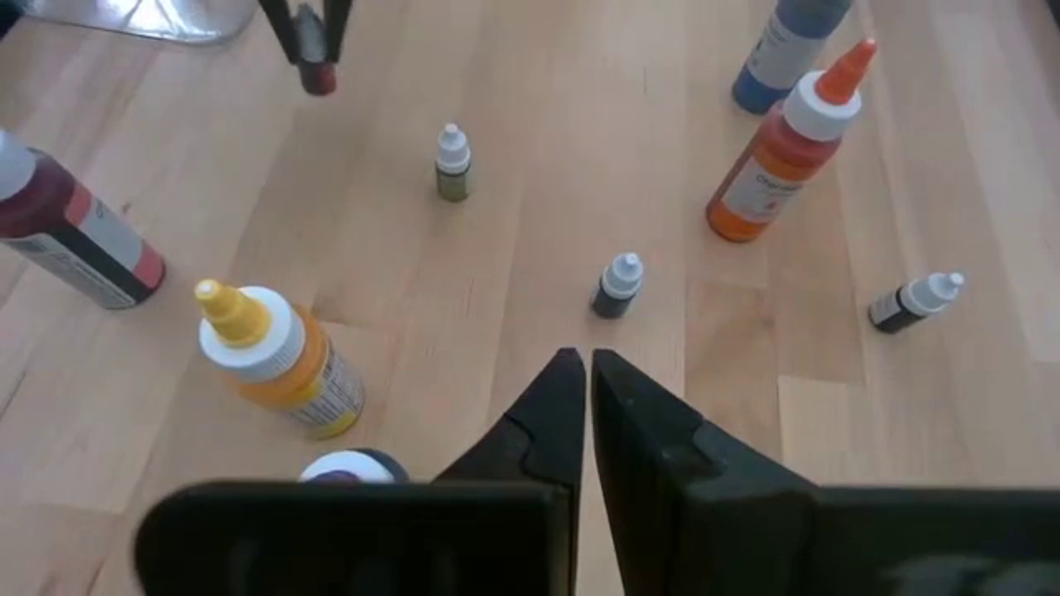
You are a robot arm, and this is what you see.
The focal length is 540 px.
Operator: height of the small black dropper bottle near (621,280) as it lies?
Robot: 0.044 m
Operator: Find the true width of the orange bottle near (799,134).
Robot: 0.032 m
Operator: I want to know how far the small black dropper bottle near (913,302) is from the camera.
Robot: 0.262 m
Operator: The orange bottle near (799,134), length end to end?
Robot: 0.114 m
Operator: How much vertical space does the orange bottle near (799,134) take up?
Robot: 0.106 m
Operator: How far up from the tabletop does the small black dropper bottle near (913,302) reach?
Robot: 0.046 m
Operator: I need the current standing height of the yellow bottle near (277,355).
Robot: 0.115 m
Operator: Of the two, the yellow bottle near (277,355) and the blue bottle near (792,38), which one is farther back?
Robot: the blue bottle
